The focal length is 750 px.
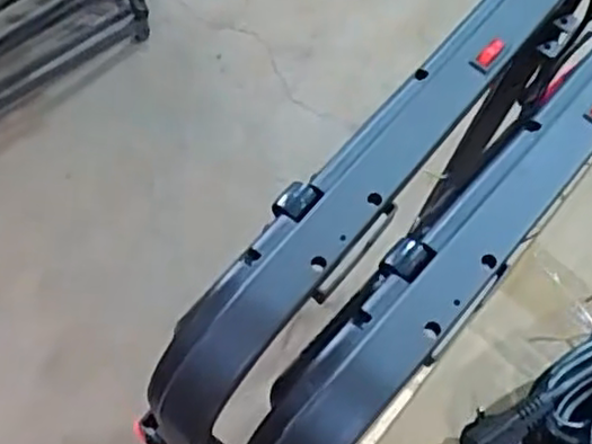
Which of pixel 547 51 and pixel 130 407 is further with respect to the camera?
pixel 130 407

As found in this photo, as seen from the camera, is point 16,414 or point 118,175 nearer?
point 16,414

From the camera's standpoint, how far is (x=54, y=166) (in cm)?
169.6

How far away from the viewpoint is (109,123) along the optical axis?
71.10 inches

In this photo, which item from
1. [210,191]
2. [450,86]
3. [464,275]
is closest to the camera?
[464,275]

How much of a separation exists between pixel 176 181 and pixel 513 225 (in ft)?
4.944

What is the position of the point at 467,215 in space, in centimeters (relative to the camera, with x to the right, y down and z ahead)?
(9.4, -0.4, 40.5)

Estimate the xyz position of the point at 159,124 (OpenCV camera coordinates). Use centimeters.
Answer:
(-33.2, -24.0, 184.5)

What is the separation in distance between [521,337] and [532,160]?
14.7 centimetres

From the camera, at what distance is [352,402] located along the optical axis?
0.374 m

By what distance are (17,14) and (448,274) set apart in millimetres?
1900

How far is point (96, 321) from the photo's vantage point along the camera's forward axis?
5.145 ft

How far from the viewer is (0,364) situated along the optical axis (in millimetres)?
1534

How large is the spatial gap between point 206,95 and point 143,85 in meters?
0.155

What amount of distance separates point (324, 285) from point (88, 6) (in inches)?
68.65

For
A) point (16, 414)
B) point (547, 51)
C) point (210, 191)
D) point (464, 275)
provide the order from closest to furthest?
point (464, 275), point (547, 51), point (16, 414), point (210, 191)

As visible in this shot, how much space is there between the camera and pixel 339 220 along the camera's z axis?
16.16 inches

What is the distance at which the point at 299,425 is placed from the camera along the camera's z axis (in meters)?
0.379

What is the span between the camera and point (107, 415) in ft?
4.819

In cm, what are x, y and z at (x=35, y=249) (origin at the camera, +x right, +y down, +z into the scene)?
(-55.0, 5.6, 163.1)

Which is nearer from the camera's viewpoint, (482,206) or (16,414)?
(482,206)

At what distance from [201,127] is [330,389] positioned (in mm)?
1520

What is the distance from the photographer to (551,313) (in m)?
0.519
